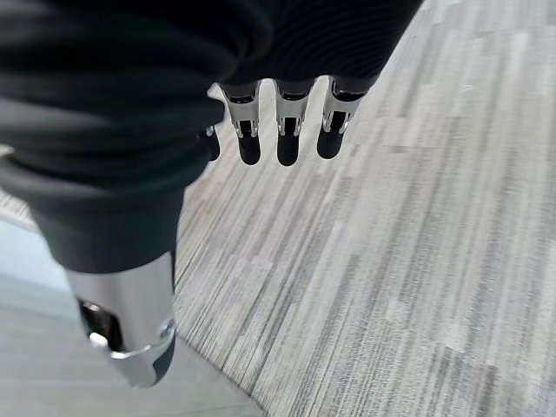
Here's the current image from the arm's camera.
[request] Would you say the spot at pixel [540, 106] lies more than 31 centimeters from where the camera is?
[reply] yes
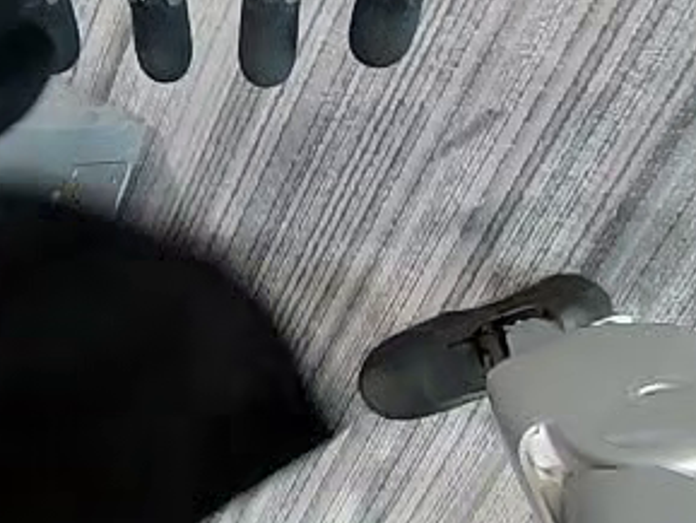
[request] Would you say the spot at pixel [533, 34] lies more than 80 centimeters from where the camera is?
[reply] no
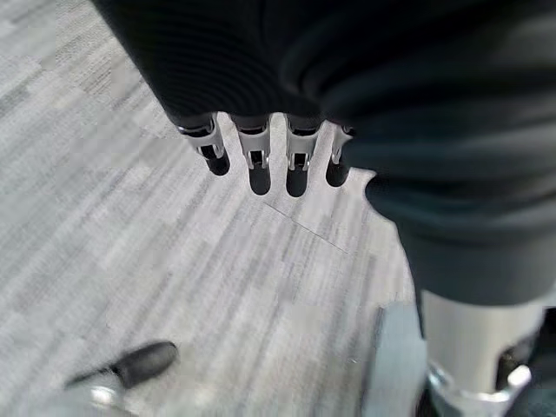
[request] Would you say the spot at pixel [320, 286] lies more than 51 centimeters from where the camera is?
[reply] yes
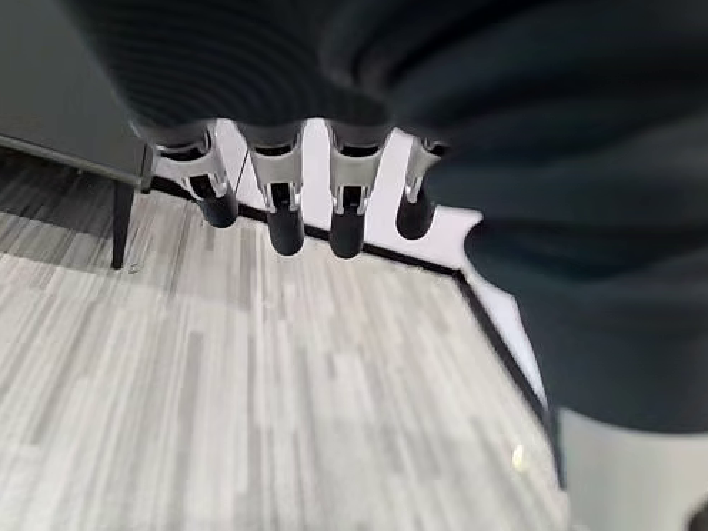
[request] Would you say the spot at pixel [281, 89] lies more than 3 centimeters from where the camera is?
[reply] yes
